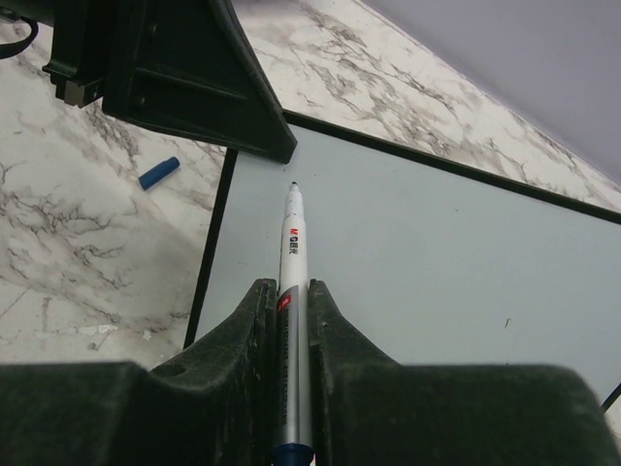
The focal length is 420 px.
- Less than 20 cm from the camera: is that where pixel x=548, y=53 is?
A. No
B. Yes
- A
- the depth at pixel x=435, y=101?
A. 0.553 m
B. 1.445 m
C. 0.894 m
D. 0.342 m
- A
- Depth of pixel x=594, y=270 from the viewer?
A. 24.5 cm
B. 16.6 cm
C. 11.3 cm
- A
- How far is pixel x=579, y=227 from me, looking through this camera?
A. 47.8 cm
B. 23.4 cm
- B
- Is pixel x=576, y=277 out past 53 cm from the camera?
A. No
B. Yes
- A
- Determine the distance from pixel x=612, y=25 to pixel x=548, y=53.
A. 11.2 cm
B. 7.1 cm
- B
